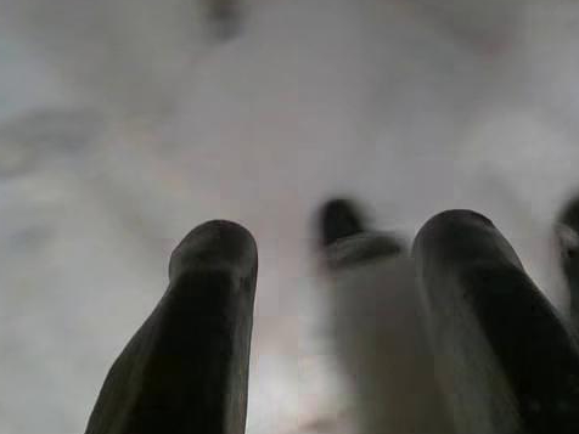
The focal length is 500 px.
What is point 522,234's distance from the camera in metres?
0.564

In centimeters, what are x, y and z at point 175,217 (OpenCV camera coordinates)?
(-13.3, 0.0, 58.5)

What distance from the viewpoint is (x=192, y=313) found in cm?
6.9

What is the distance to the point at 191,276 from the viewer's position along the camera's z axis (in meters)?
0.077

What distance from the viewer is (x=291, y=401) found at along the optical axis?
587 mm

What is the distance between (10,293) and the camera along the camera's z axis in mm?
614

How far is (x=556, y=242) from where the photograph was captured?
1.851 ft

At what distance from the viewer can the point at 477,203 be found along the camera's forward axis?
56.4cm

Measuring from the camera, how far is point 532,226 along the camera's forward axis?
56.3 centimetres

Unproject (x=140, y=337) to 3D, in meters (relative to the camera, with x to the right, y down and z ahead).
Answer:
(-0.020, 0.016, 0.068)

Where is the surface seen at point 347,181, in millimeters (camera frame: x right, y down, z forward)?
(67, -41, 573)

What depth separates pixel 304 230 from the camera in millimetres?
581
